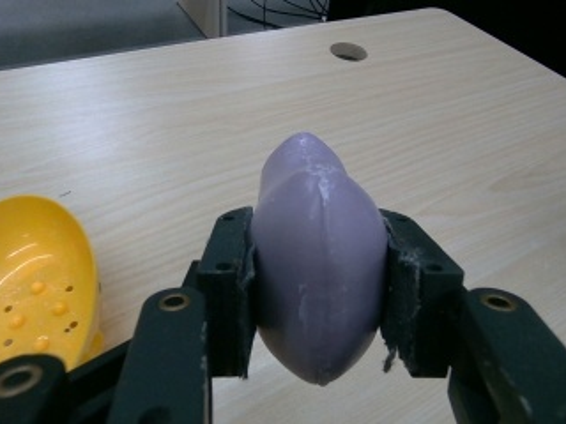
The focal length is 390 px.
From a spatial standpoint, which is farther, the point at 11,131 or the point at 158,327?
the point at 11,131

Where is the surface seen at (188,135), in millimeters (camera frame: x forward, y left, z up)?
(362, 89, 73)

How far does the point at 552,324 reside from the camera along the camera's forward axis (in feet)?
0.884

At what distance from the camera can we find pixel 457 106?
45.1 centimetres

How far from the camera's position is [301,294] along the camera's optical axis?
3.06 inches

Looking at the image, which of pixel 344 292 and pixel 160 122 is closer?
pixel 344 292

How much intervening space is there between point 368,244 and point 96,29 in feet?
8.279

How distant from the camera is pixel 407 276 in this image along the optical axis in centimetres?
7.8

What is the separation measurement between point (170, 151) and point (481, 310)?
31.8 cm

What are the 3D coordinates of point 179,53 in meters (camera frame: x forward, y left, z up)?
(0.462, 0.125, 0.191)

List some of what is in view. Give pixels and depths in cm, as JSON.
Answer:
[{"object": "yellow perforated dish", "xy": [6, 292], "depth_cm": 22.1}, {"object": "lilac bar", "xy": [319, 265], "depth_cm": 7.6}]

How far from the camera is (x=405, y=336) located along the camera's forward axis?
7.8 cm

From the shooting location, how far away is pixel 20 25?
206.6 cm

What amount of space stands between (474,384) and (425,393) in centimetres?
18.8

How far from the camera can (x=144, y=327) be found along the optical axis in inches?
2.45

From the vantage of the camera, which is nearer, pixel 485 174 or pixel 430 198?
pixel 430 198

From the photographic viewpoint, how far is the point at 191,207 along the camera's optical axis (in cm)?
30.3

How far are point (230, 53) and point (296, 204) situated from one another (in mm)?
445
